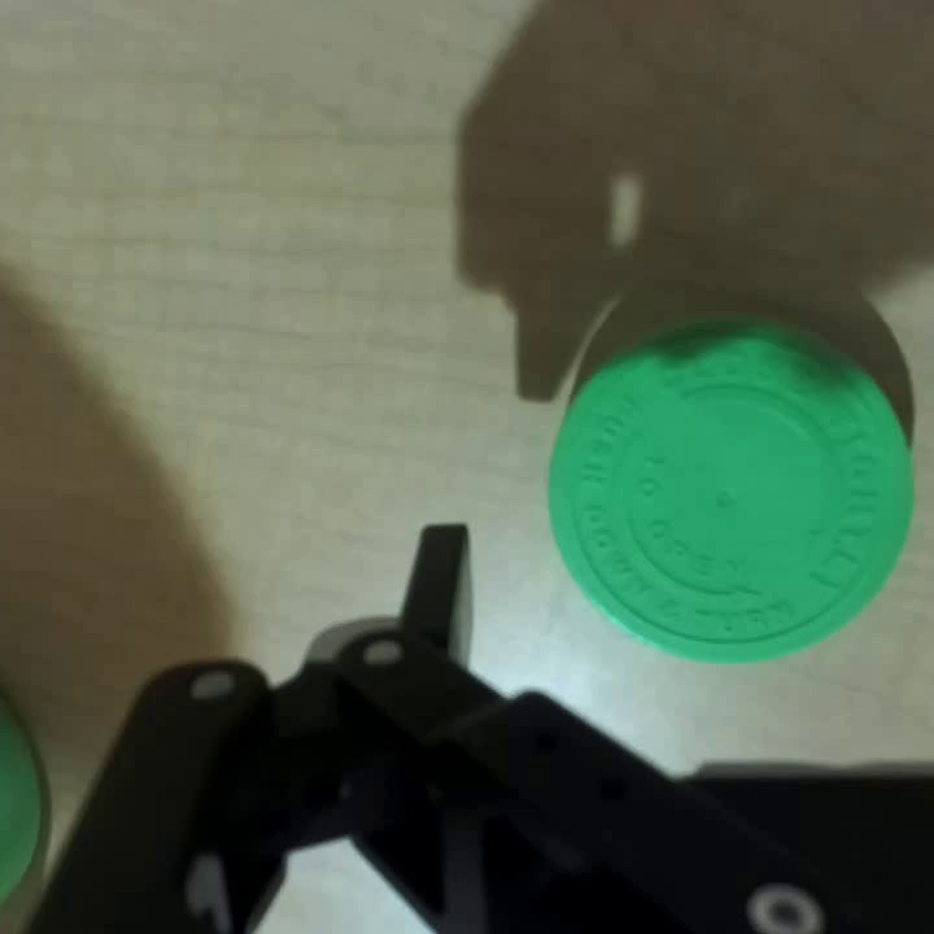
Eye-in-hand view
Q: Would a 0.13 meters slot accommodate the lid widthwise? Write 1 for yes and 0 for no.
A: 1
